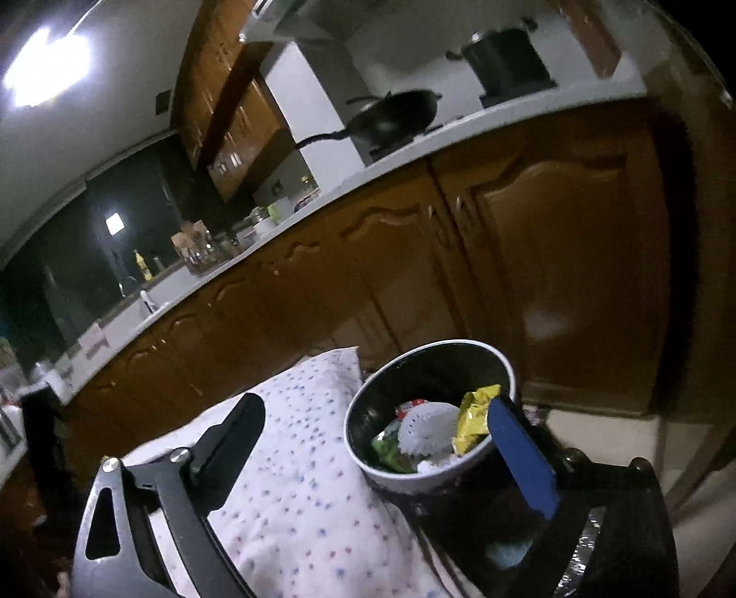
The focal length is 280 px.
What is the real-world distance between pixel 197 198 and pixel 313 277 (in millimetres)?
1666

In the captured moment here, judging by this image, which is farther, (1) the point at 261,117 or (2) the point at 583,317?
(1) the point at 261,117

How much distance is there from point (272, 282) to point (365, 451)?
1.298 meters

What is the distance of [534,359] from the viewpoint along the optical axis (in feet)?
2.045

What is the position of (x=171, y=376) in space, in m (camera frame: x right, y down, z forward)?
(-1.125, 0.333, 1.260)

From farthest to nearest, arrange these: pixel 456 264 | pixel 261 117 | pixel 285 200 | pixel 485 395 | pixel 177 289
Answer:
pixel 177 289
pixel 285 200
pixel 261 117
pixel 456 264
pixel 485 395

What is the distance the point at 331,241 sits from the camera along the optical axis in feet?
2.910

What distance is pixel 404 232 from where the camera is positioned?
67.0cm

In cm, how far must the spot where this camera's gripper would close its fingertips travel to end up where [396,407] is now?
27.3

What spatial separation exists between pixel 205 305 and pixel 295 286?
609mm

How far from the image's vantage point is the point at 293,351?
1.753 m

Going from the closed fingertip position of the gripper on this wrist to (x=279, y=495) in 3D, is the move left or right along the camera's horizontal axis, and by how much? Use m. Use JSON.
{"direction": "left", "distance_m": 0.113}

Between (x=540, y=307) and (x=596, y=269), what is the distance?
0.536 ft

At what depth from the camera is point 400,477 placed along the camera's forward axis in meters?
0.219

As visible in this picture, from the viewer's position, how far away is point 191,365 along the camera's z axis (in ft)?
4.396

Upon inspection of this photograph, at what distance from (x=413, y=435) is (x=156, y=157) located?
107.79 inches

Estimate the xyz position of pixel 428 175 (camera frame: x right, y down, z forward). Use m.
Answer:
(0.115, -0.292, 0.532)

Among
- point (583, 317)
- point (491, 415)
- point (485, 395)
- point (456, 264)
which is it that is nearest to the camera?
point (491, 415)

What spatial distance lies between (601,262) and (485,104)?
45.6 cm

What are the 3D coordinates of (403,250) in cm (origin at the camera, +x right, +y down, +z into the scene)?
(7.6, -16.8, 71.1)

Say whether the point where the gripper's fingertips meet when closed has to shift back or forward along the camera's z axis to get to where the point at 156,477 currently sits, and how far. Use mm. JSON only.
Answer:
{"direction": "back", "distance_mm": 74}

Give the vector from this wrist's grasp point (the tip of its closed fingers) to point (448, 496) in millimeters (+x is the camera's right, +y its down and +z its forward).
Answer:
(68, 131, 89)

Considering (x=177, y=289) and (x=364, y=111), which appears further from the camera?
(x=177, y=289)

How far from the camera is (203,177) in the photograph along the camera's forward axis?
189.0cm

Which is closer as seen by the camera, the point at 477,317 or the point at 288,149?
the point at 477,317

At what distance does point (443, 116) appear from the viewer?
88.5 centimetres

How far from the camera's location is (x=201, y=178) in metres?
1.886
